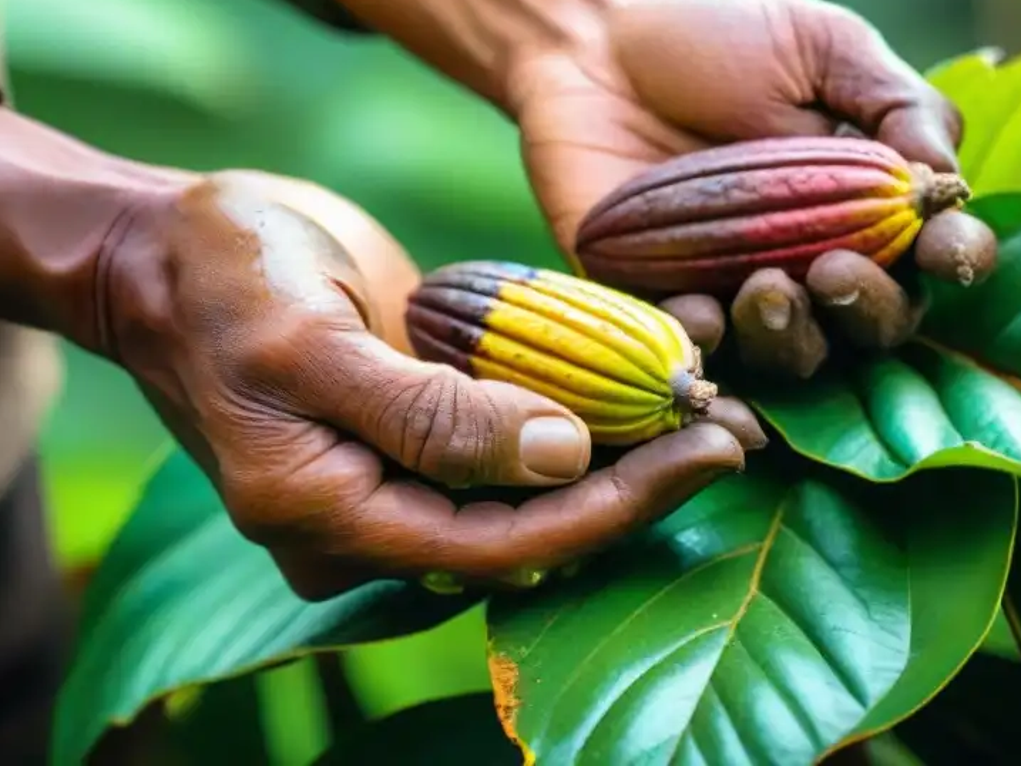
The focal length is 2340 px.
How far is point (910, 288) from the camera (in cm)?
75.5
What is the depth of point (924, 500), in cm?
72.8
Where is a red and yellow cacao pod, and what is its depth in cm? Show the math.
Pixel: (758, 212)
Opposite edges: (577, 244), (961, 180)
Apparent size = sqrt((961 - 577)**2 + (244 - 180)**2) = 389 px
True size ~ 12.4 cm
Distance = focal length * true size / apparent size = 2340 * 12.4 / 389 = 74.6 cm
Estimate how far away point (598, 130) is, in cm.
82.9
